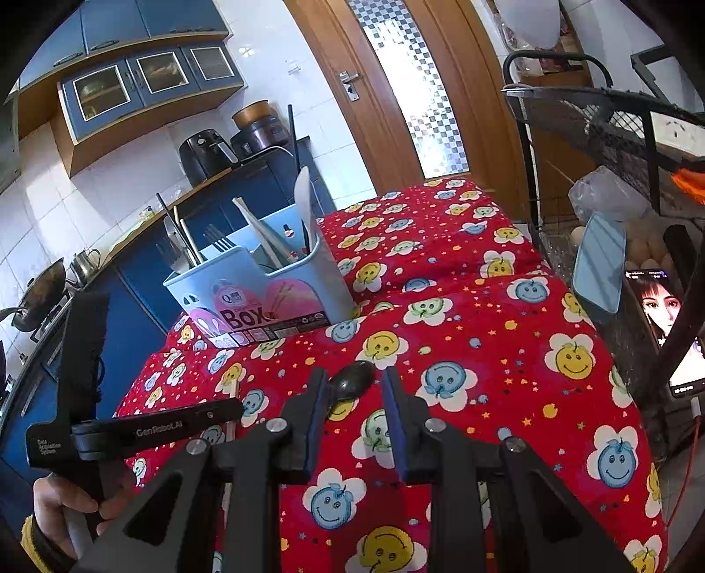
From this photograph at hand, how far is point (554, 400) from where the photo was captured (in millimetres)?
116

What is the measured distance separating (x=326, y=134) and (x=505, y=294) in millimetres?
1505

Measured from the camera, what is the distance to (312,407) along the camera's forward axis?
0.091m

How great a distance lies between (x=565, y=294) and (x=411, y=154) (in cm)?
133.2

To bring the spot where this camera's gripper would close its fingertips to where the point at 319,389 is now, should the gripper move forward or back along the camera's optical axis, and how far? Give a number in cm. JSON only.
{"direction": "back", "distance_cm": 2.7}

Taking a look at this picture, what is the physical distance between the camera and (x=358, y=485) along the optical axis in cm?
12.8

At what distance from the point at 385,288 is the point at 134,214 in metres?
1.366

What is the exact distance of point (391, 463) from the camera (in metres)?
0.132

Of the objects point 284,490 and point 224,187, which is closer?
point 284,490

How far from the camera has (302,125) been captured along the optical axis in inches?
51.24

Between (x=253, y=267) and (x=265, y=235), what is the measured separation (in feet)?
0.175

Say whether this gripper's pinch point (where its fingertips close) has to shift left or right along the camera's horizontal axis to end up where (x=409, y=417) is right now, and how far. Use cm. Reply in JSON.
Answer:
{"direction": "right", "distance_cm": 1.8}

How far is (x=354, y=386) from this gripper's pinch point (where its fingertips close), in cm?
5.8

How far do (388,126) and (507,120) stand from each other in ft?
2.017

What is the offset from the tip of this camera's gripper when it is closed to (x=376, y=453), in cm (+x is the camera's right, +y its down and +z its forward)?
(1.3, 4.9, 1.1)

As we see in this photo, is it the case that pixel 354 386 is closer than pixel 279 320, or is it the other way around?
pixel 354 386

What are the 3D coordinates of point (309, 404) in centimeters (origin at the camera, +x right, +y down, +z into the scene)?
(-1.6, 3.5, 9.2)

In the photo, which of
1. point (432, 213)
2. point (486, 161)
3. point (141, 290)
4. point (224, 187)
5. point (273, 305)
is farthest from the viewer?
point (486, 161)

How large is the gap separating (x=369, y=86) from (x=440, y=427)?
1.483m

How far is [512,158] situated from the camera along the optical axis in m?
1.040

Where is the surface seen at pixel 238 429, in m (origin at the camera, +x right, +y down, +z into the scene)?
(-0.096, 0.103, 0.194)

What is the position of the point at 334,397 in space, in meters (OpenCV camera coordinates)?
(-0.013, 0.064, 0.184)

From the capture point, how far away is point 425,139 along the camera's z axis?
1160mm

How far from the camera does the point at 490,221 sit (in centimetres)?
28.3

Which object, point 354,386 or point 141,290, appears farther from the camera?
point 141,290

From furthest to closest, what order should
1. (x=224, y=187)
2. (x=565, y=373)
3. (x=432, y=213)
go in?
(x=224, y=187) → (x=432, y=213) → (x=565, y=373)

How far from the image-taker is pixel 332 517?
11.7 centimetres
